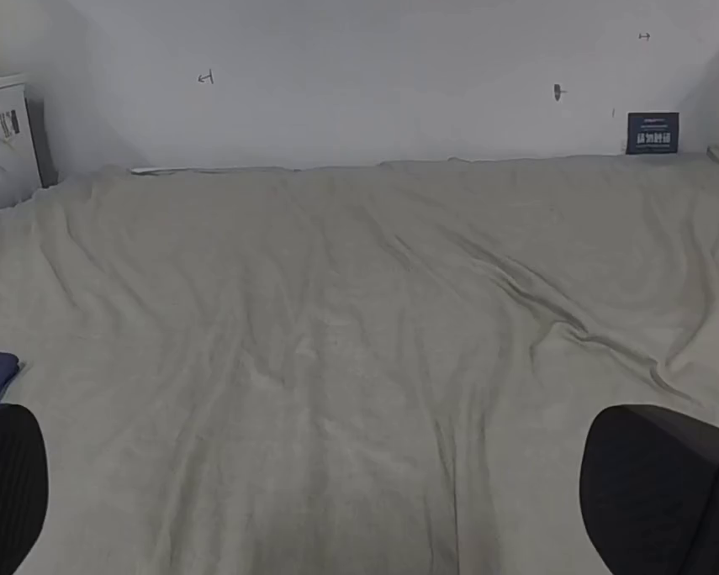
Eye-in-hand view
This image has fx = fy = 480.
Q: Quick one: depth of the surface at column 380, row 551 (inches)? Use a full sentence.
A: From the viewpoint of this photo, the surface at column 380, row 551 is 13.1 inches away.
Q: Could you estimate how far the surface at column 270, row 548 is from the camera (inches)? Use a full sentence.
A: The surface at column 270, row 548 is at a depth of 13.1 inches.
Q: Depth reading at the surface at column 291, row 1 (inches)? Use a full sentence.
A: From the viewpoint of this photo, the surface at column 291, row 1 is 42.9 inches away.
Q: From the camera's point of view, how much farther is the surface at column 235, row 150 than the surface at column 11, row 330 (inches)? Use a full sentence.
A: The depth of the surface at column 235, row 150 minus the depth of the surface at column 11, row 330 comes out to 30.0 inches.
Q: how far away is the surface at column 483, row 219 from the camera in this shot
(in inches) Use a full sentence.
A: The z-distance from the camera to the surface at column 483, row 219 is 33.1 inches.
Q: I need to know if the surface at column 687, row 85 is closer than 80 inches to the camera. Reply YES or NO.
A: YES.
